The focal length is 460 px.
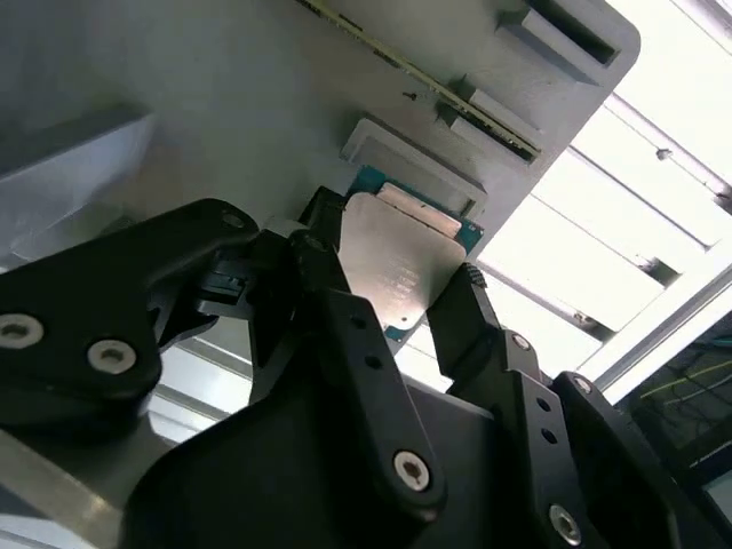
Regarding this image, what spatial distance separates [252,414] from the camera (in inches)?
2.83

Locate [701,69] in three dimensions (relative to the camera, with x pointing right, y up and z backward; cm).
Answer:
(12.7, 7.6, -16.8)

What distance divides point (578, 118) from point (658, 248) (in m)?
0.079

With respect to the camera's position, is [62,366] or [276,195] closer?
[62,366]

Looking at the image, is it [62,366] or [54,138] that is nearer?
[62,366]

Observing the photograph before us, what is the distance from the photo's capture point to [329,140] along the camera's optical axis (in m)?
0.176

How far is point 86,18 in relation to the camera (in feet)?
0.516

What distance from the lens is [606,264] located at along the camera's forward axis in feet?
0.685

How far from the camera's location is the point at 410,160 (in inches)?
6.59

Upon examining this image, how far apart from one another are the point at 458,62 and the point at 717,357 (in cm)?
148.0

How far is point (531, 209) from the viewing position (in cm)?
19.5

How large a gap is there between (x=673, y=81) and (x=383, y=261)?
0.133 meters

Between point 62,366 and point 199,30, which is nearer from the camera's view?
point 62,366

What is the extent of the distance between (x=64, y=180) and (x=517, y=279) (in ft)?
0.598

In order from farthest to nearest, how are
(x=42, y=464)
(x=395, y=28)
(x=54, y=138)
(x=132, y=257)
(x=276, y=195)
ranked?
(x=276, y=195)
(x=395, y=28)
(x=54, y=138)
(x=132, y=257)
(x=42, y=464)

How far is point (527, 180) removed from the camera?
183 millimetres

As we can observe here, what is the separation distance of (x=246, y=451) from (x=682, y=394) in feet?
5.282

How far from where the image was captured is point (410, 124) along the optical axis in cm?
17.3

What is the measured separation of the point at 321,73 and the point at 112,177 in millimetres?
87

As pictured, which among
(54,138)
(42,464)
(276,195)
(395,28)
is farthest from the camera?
(276,195)

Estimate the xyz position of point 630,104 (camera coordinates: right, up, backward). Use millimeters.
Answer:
(104, 65, -174)

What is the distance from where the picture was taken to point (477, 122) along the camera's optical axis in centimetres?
15.2

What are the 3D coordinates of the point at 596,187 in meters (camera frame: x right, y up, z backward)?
(0.098, 0.036, -0.191)
